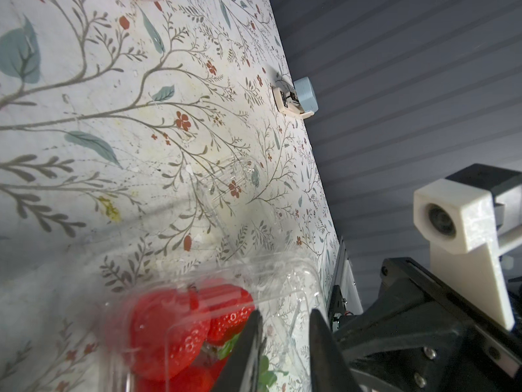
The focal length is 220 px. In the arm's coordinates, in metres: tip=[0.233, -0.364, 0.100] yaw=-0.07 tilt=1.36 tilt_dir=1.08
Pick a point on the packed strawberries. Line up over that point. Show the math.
Packed strawberries: at (187, 326)
Where the gripper would land: (206, 328)
Error right in the image ≈ -0.011 m
Error up in the image ≈ 0.000 m
Image right, in the arm's axes = (cos(yaw), sin(yaw)) = (cos(-0.07), sin(-0.07)) = (0.998, -0.070)
Image up, in the arm's axes = (-sin(yaw), cos(yaw)) = (0.070, 0.998)
Move = error right × image right + error up × image up = -0.011 × (0.998, -0.070) + 0.000 × (0.070, 0.998) = (-0.011, 0.001) m
Goal = tip + move = (0.233, -0.364) + (-0.011, 0.001) = (0.222, -0.363) m
Distance to move = √((-0.011)² + 0.001²) = 0.011 m
Lined up before moving (within 0.02 m)? 0.011 < 0.02, so yes
